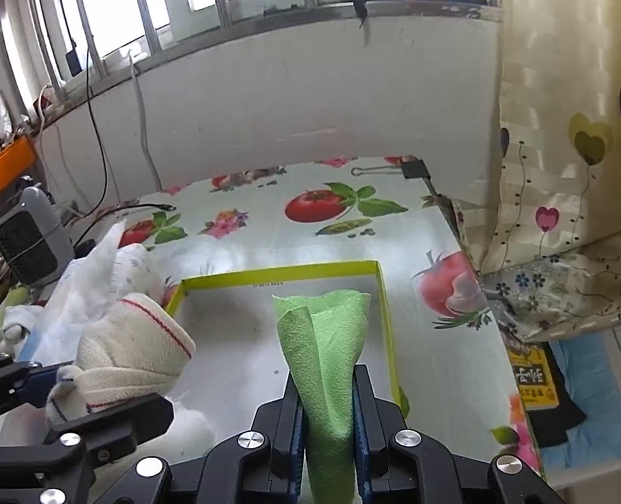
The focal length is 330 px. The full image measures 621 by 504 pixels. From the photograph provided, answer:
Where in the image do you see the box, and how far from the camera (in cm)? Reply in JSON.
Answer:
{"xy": [273, 275], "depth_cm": 23.7}

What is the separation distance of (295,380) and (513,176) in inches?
18.44

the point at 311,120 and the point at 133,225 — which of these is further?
the point at 311,120

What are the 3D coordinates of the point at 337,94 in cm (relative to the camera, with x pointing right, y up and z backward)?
(3.9, 24.8, -47.5)

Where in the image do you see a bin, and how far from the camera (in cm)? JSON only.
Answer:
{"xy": [595, 415], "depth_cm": 34.4}

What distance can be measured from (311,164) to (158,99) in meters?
0.322

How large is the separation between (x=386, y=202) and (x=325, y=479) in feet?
0.969

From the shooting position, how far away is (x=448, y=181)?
20.95 inches

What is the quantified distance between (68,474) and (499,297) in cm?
55.3

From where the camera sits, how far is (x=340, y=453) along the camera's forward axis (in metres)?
0.086

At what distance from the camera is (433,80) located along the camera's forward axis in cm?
43.3

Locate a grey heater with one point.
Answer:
(31, 238)

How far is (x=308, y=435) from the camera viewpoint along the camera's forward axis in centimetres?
8.9

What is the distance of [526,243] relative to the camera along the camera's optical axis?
442 mm

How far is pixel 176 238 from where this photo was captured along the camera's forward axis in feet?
1.197

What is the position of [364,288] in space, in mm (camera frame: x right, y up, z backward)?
(38, -26, -229)

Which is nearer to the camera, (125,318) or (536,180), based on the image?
(125,318)

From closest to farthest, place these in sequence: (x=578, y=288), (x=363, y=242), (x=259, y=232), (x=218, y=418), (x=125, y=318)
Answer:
(x=125, y=318) < (x=218, y=418) < (x=363, y=242) < (x=259, y=232) < (x=578, y=288)

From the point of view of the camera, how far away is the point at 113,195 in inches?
25.54

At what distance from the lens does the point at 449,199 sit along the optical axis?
54.4 cm

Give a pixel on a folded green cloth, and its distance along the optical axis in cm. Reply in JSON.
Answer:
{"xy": [327, 361], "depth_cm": 10.5}
